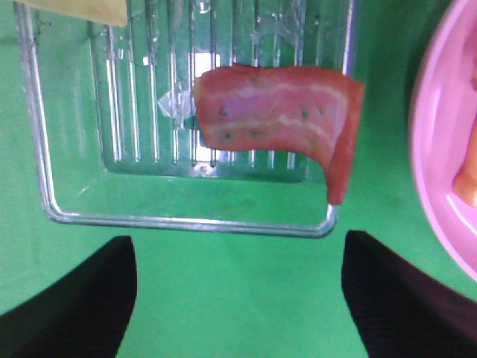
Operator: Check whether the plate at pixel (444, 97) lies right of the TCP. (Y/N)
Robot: Y
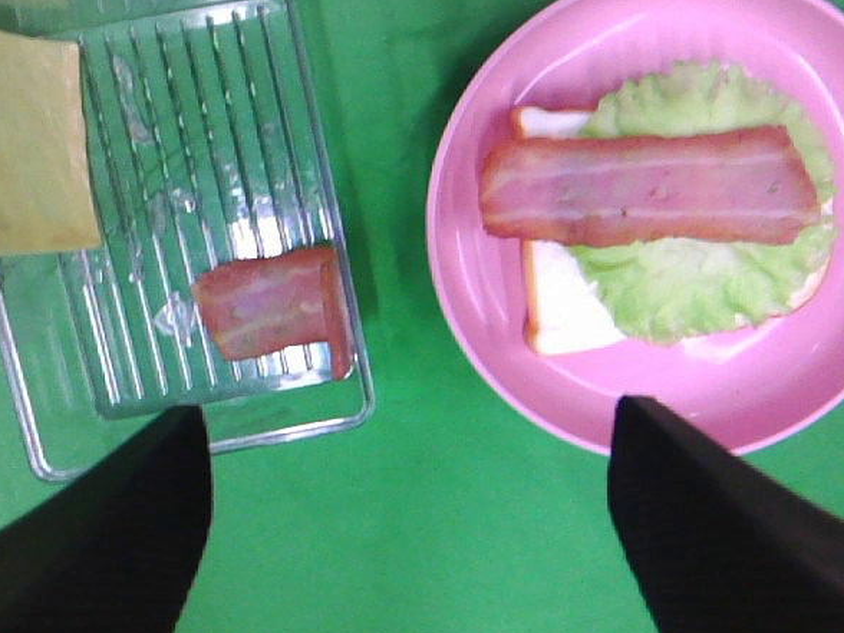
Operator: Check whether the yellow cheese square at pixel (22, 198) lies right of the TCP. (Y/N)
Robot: N
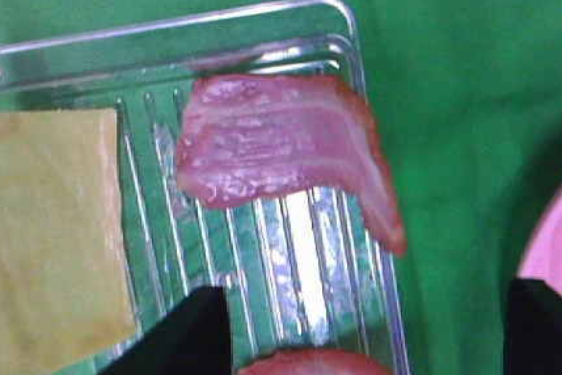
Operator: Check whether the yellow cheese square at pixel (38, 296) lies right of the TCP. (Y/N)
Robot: N
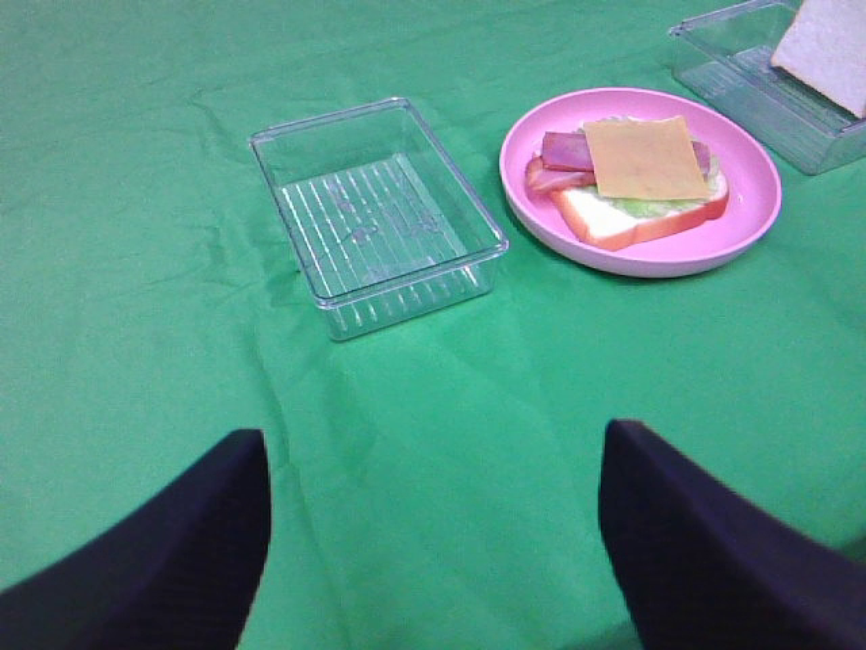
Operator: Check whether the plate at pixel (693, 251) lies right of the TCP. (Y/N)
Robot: Y
